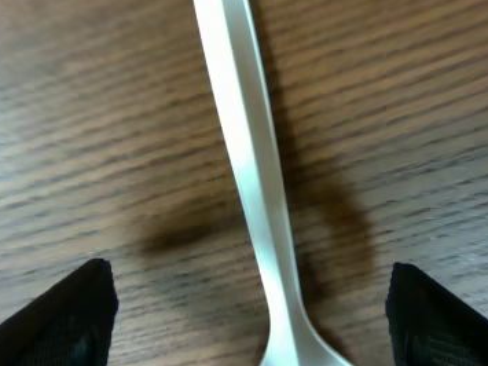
To bring the fingertips to the white plastic utensil, the gripper must move twelve millimetres to the right, twenty-five millimetres down and four millimetres forward.
